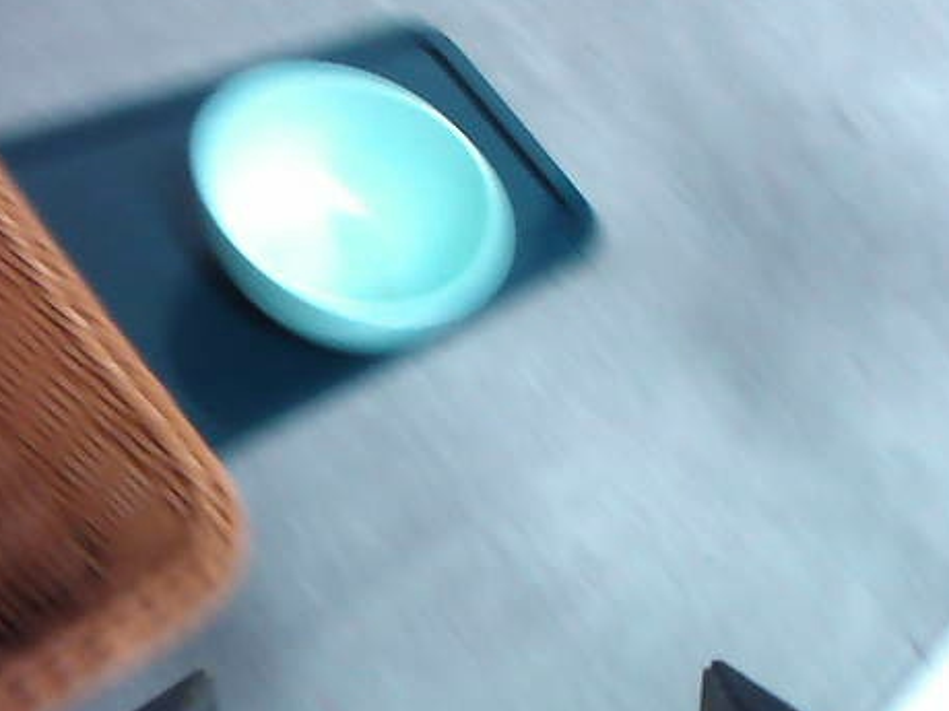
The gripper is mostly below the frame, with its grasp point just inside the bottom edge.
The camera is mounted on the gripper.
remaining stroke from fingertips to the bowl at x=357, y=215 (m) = 0.327
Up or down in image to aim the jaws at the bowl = up
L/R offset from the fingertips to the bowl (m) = left: 0.048
